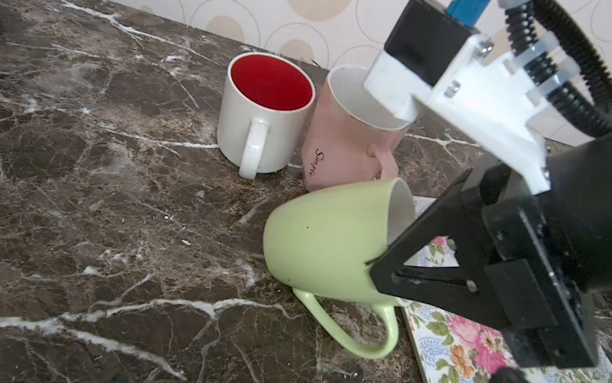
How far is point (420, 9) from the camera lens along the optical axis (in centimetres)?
15.4

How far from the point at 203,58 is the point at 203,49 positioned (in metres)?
0.021

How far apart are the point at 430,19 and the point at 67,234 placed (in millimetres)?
280

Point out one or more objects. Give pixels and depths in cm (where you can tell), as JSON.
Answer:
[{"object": "pink mug", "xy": [348, 142], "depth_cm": 29.3}, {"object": "red mug", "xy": [267, 108]}, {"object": "green mug", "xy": [331, 243], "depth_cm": 24.0}]

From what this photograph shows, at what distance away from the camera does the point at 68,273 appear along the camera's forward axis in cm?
25.7

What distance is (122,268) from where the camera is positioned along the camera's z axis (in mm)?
271

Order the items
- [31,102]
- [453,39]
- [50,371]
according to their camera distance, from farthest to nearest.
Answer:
1. [31,102]
2. [50,371]
3. [453,39]

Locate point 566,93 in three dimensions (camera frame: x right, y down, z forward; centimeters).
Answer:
(10.7, -3.8, 14.8)

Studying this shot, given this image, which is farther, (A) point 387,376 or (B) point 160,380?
(A) point 387,376

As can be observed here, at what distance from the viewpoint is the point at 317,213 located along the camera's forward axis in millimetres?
250

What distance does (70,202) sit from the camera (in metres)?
0.288

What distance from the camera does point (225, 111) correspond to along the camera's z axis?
33.5 cm

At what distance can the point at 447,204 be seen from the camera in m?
0.167

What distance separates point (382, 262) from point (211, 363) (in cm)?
13.7

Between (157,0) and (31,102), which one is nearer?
(31,102)

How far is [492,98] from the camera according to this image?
159mm

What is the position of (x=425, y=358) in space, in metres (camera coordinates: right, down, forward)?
(0.098, 0.128, 0.301)

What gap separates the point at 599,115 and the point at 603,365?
0.317 meters
